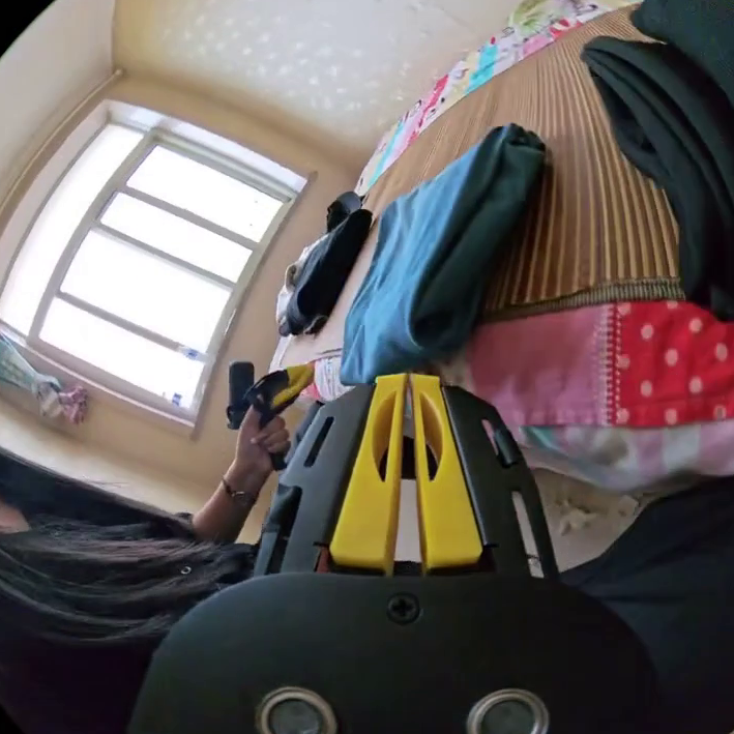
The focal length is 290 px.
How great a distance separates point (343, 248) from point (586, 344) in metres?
0.764

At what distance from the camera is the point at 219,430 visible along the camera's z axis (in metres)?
1.834

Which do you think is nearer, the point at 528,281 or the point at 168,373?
the point at 528,281

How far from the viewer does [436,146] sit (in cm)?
65.4

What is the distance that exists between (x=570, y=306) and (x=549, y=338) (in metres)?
0.028

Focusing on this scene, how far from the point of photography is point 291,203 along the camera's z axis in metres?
1.960

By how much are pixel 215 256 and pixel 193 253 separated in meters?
0.178

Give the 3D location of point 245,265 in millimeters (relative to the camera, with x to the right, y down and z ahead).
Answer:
(-892, -737, 1987)

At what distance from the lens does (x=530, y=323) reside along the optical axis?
0.205m

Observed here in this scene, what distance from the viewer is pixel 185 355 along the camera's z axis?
1831mm

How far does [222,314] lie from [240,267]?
0.392 meters

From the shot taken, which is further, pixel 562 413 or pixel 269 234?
pixel 269 234

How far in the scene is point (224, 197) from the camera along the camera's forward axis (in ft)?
6.497

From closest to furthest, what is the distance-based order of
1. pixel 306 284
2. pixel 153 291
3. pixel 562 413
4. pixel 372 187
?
pixel 562 413
pixel 306 284
pixel 372 187
pixel 153 291

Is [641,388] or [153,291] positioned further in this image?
[153,291]

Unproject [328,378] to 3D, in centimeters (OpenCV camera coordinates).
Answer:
(-8.0, 2.3, 60.9)

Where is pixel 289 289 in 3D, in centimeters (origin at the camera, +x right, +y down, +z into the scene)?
(-28.3, -27.9, 102.5)

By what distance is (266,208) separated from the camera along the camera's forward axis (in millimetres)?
2128

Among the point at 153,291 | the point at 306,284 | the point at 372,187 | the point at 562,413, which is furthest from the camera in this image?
the point at 153,291

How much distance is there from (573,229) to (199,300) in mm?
2220

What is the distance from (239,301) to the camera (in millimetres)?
1884

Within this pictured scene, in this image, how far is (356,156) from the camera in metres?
1.992

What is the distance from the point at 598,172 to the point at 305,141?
8.286ft
